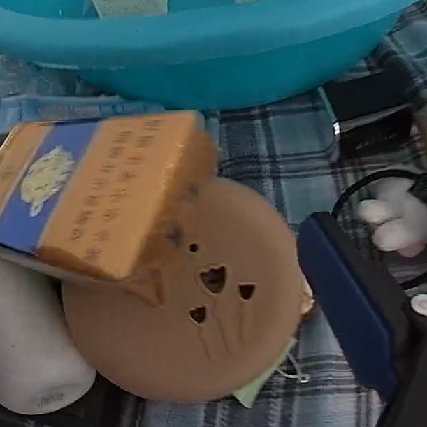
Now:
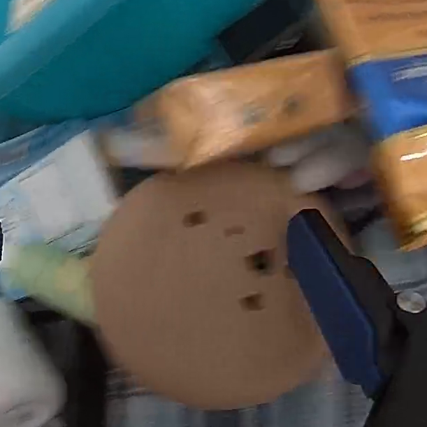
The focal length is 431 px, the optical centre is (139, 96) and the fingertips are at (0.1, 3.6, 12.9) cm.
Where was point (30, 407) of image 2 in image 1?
[62, 390]
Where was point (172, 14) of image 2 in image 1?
[290, 64]
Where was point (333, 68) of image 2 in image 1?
[422, 153]
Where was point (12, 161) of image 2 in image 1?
[81, 119]
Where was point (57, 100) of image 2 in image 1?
[144, 84]
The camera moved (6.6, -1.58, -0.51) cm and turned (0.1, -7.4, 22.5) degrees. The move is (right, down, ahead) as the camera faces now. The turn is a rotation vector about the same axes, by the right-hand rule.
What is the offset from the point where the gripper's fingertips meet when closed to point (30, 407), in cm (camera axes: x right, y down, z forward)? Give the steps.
In image 1: (62, 390)
Lens distortion: too large to triangulate
Depth ≈ 12.4 cm
Right of the camera ≈ -4.0 cm
Down from the camera ≈ 11.4 cm
From the fingertips = (right, down, depth) - fingertips = (-4.0, 11.4, 12.4) - (0.1, 3.6, 12.9) = (-4.1, 7.8, -0.5) cm
Would the fingertips close on that exact spot? no
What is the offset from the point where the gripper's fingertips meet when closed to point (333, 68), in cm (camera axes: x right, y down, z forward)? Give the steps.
In image 1: (422, 153)
Lens distortion: too large to triangulate
Depth ≈ 11.2 cm
Right of the camera ≈ 5.5 cm
Down from the camera ≈ -0.8 cm
From the fingertips = (right, down, depth) - fingertips = (5.5, -0.8, 11.2) - (0.1, 3.6, 12.9) = (5.4, -4.4, -1.7) cm
Would the fingertips close on that exact spot? no
